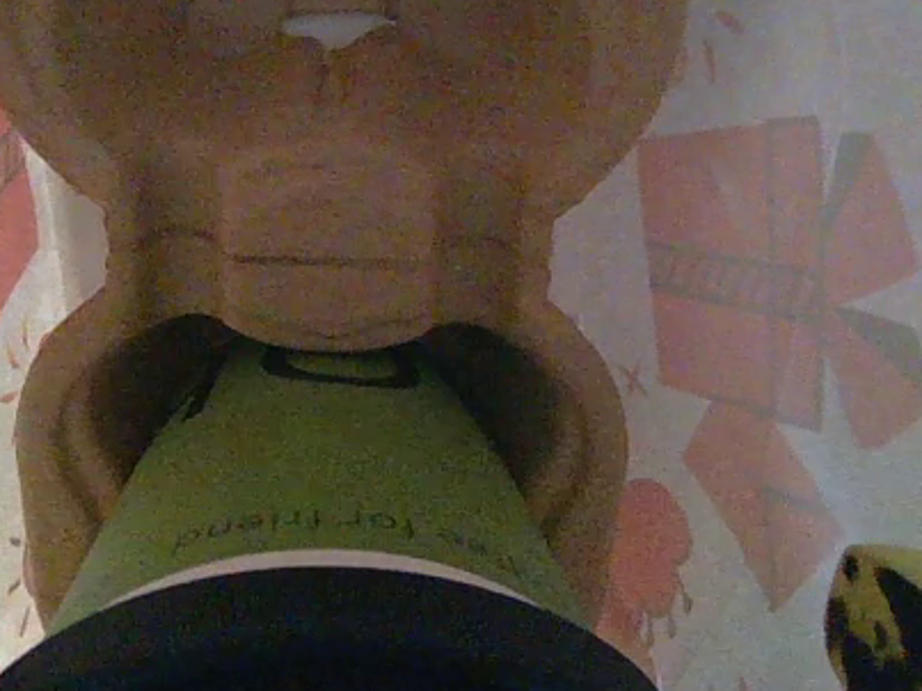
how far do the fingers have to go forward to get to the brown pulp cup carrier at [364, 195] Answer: Roughly 2.3in.
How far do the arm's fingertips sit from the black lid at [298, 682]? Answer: About 0.8in from the black lid at [298, 682].
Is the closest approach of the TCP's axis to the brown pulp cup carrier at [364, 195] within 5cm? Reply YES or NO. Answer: YES
